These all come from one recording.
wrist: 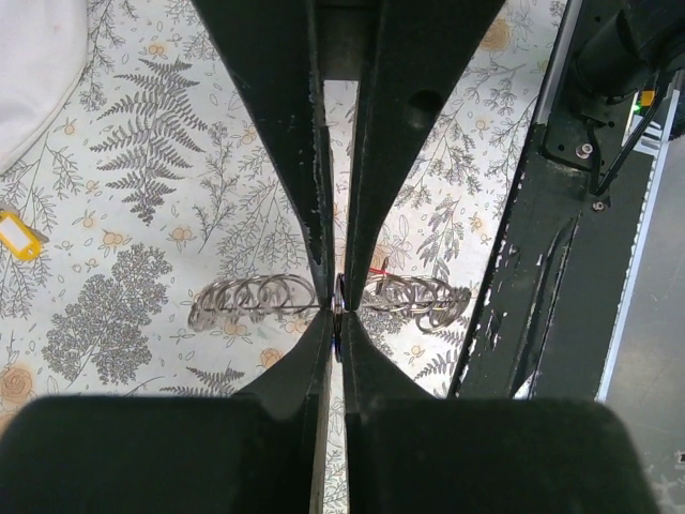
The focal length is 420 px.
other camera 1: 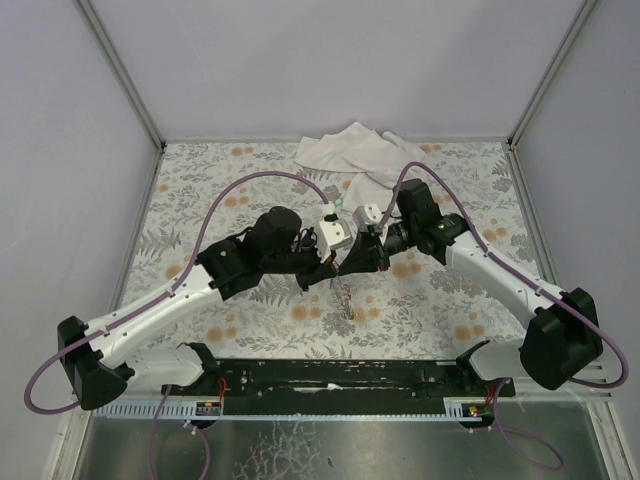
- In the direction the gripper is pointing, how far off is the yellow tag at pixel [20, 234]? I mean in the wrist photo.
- That'd be 0.166 m.
